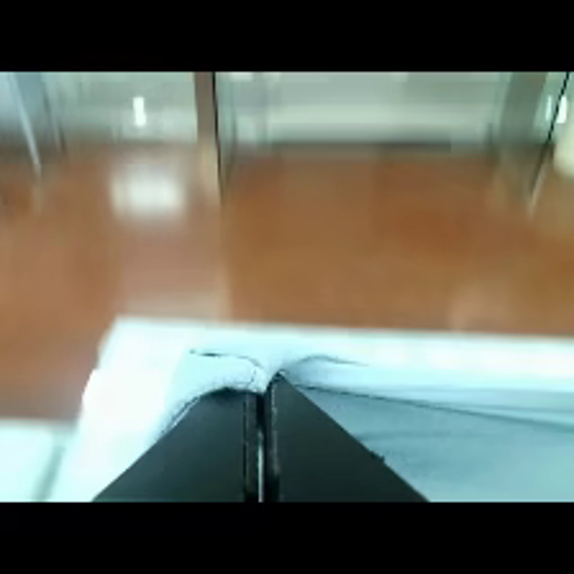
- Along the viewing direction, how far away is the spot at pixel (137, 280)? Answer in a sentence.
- Measured from the camera, the spot at pixel (137, 280) is 1078 mm away.
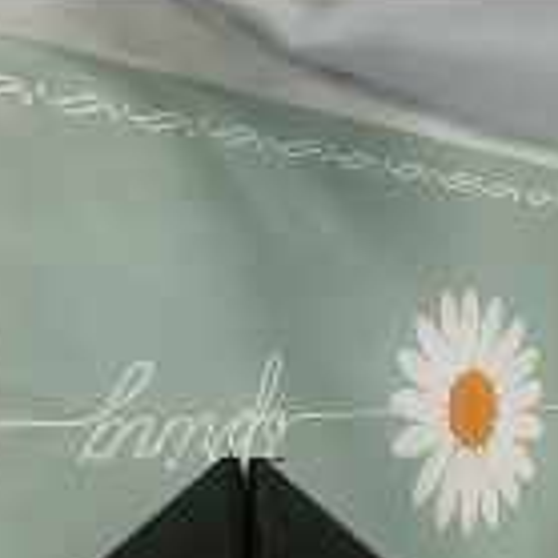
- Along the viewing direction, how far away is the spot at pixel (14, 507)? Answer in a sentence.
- Measured from the camera, the spot at pixel (14, 507) is 319 mm away.
